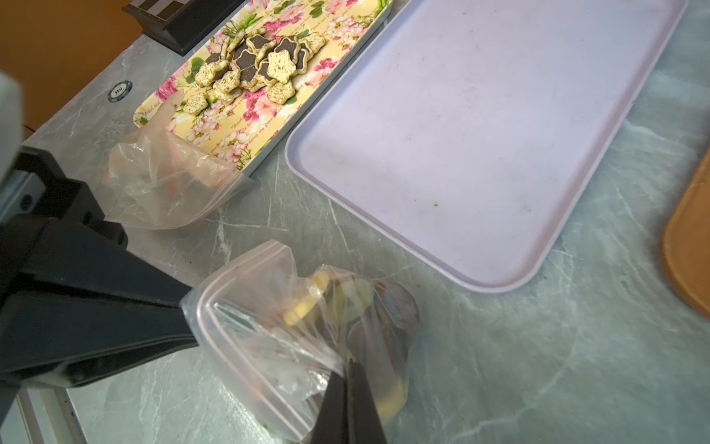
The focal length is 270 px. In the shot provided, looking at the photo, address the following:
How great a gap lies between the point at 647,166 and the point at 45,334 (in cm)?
32.2

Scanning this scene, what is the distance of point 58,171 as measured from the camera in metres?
0.113

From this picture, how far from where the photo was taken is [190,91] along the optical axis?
0.353 meters

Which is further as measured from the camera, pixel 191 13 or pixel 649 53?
pixel 191 13

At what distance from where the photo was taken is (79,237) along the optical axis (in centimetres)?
9.7

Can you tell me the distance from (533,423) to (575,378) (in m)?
0.033

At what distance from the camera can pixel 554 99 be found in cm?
22.5

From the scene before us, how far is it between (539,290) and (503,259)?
0.085 ft

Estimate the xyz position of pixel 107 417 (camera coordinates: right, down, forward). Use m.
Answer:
(-0.190, 0.140, 0.203)

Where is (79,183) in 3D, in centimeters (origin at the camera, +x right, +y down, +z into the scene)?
(-12.4, -1.6, 11.9)

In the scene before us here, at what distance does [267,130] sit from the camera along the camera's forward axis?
0.946 feet

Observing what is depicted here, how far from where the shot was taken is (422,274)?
0.193 m

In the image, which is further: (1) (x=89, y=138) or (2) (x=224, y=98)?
(1) (x=89, y=138)

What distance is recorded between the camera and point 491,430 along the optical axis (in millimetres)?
151

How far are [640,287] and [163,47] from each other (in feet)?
2.044

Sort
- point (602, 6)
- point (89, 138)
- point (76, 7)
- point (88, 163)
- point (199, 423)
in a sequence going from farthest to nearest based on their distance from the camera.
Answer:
point (76, 7), point (89, 138), point (88, 163), point (602, 6), point (199, 423)

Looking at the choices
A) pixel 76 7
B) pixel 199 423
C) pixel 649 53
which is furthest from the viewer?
pixel 76 7

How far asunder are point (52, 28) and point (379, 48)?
544 mm

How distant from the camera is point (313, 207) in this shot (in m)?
0.237

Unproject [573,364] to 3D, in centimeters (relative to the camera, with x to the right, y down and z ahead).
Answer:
(12.2, 7.5, 15.5)

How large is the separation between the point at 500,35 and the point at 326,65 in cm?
17.8

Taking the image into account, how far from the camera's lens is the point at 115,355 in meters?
0.117

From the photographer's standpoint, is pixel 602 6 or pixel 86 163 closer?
pixel 602 6
